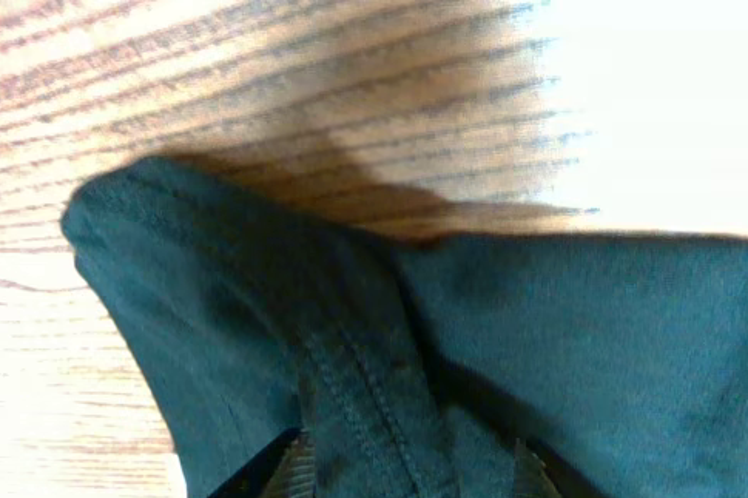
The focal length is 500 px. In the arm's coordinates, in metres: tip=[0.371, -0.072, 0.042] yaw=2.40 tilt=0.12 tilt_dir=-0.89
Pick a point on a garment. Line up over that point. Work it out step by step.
Garment: at (694, 360)
Spot straight below the gripper: (425, 382)
Offset right in the picture ≈ 0.066 m
Offset up in the picture ≈ 0.001 m
Picture right, in the arm's axes = (cos(yaw), sin(yaw)) = (cos(2.40), sin(2.40)) = (-0.737, 0.675)
Picture up, in the arm's axes = (-sin(yaw), cos(yaw)) = (-0.675, -0.737)
Move = offset right · picture right + offset up · picture up = 0.066 · (-0.737, 0.675) + 0.001 · (-0.675, -0.737) = (-0.049, 0.044) m
New position = tip + move = (0.371, -0.072) + (-0.049, 0.044) = (0.322, -0.028) m
Length of the move = √((-0.049)² + 0.044²) = 0.066 m
Lined up already (within 0.02 m)? 0.066 ≥ 0.02, so no
